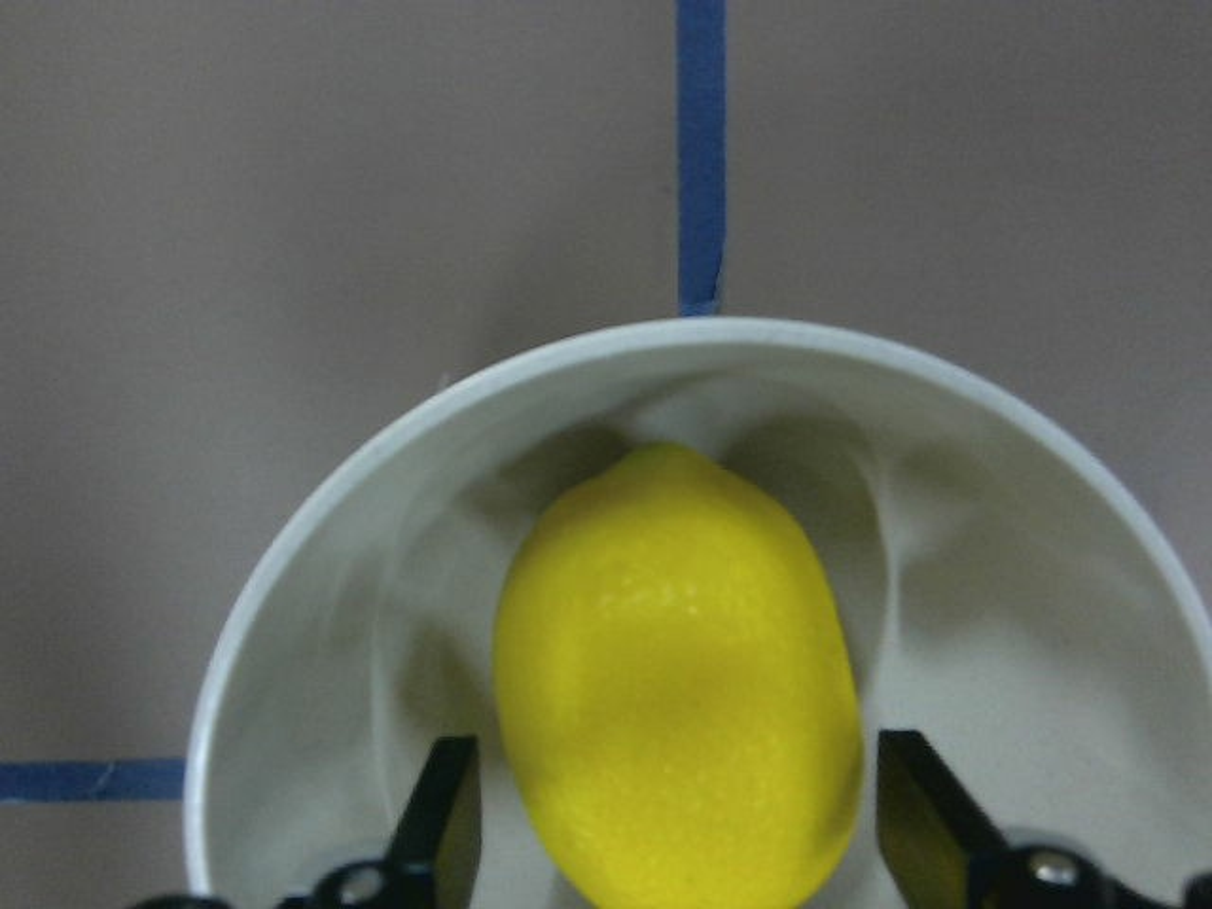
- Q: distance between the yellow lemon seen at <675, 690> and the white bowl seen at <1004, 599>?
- 9.0 cm.
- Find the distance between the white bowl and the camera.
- 18.8 cm.
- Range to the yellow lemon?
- 13.7 cm.
